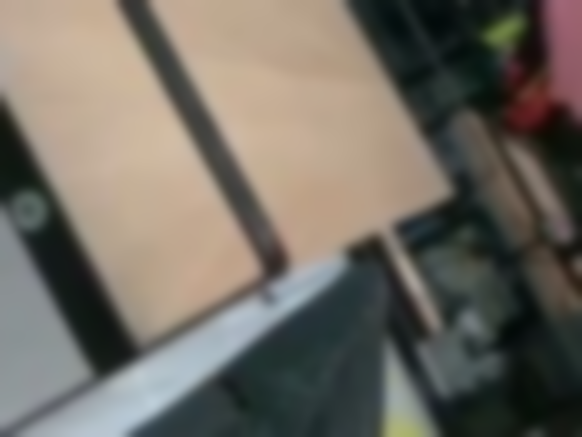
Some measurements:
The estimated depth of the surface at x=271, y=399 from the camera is 7.2 centimeters.
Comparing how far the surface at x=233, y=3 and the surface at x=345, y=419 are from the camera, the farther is the surface at x=233, y=3.
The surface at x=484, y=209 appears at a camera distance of 195.7 centimeters.
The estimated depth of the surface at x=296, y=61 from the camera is 38.2 centimeters.
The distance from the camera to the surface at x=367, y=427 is 8.6 centimeters.
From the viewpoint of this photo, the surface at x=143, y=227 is 20.6 centimeters away.
